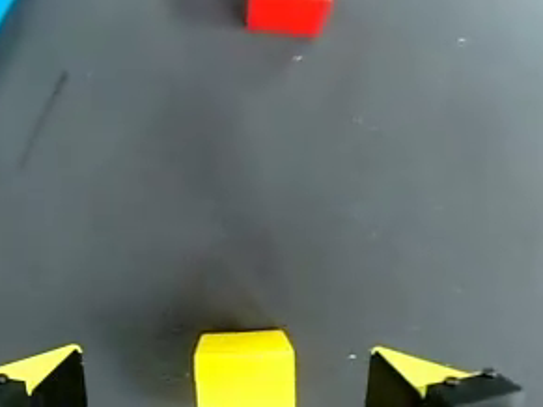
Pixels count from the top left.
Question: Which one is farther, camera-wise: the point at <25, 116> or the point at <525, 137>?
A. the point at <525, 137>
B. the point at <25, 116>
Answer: A

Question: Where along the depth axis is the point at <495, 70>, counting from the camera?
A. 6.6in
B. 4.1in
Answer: A

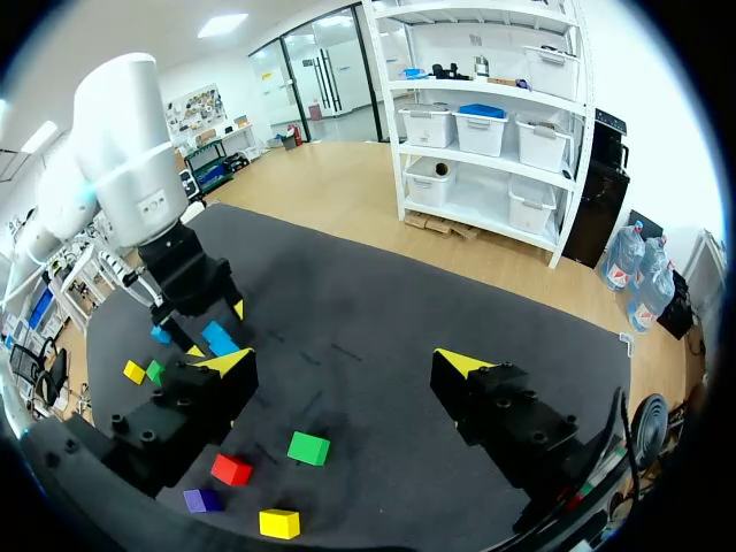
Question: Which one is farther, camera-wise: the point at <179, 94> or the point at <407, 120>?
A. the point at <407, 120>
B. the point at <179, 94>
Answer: B

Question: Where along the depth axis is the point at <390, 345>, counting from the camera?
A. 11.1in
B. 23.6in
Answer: A

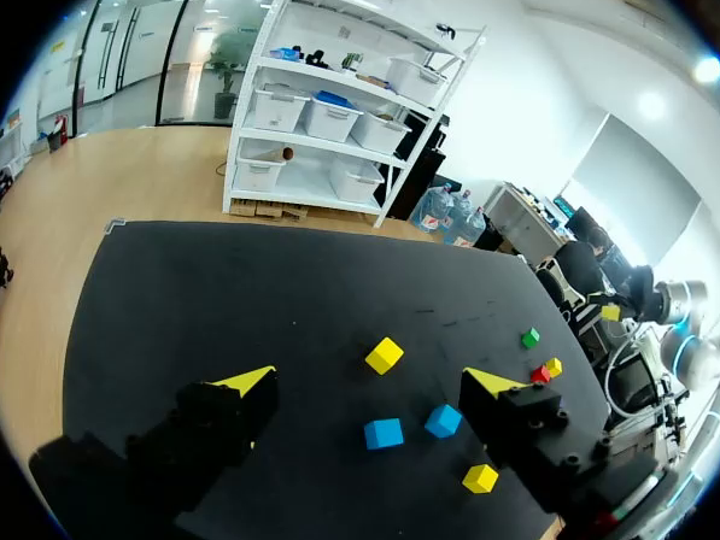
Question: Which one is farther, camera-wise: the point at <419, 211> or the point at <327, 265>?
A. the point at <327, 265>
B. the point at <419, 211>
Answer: B

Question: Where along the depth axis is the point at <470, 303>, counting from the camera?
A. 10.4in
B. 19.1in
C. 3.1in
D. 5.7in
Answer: B

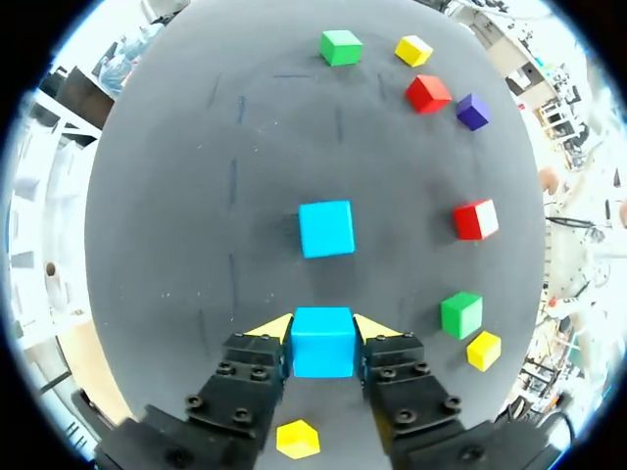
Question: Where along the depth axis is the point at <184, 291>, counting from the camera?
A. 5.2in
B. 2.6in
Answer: A

